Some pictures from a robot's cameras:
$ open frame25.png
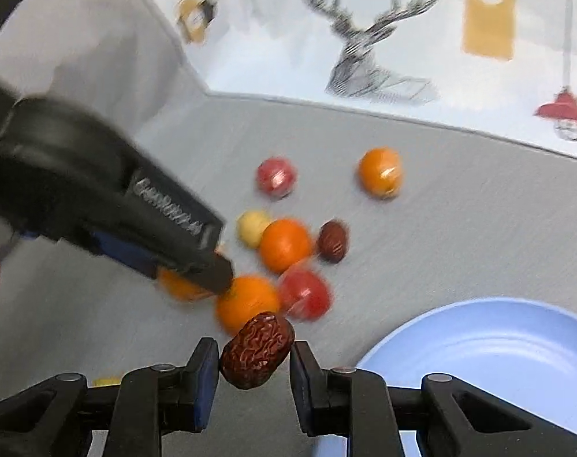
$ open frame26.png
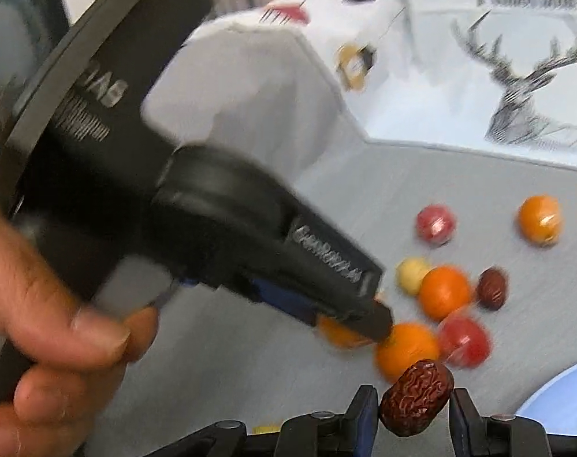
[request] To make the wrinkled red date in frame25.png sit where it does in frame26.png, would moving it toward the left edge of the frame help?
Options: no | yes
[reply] no
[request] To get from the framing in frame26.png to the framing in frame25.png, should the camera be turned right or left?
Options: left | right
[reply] right
